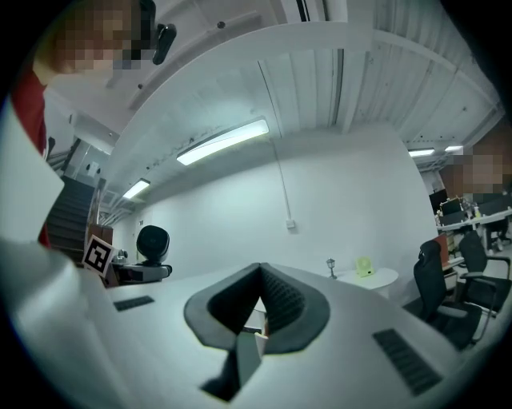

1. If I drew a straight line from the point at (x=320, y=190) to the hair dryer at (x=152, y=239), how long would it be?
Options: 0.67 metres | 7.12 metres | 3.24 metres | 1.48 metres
1.48 metres
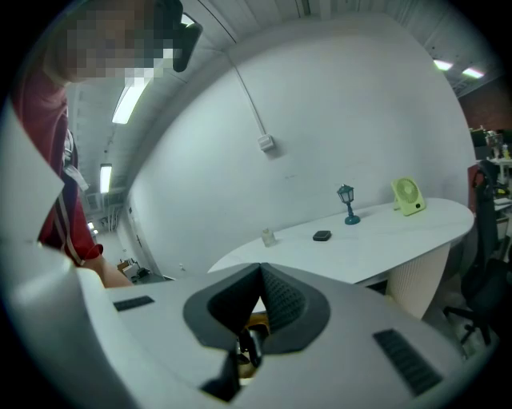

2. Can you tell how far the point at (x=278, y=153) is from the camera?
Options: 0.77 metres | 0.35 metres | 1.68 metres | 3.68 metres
0.77 metres
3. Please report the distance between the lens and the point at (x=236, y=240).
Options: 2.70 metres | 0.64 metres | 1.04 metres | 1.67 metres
1.04 metres
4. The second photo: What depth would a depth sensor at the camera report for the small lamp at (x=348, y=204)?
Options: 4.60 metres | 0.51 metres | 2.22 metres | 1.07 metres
0.51 metres
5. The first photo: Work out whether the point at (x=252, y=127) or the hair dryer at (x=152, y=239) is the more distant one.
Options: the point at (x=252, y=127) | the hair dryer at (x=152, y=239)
the point at (x=252, y=127)
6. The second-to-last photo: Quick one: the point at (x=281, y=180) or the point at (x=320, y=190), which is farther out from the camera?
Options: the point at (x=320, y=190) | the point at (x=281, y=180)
the point at (x=281, y=180)
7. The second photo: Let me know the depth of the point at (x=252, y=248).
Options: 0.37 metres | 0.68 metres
0.68 metres
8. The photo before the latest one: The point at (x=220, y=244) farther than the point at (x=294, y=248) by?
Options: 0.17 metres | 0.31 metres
0.31 metres
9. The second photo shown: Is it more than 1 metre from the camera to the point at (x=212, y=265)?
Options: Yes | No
Yes
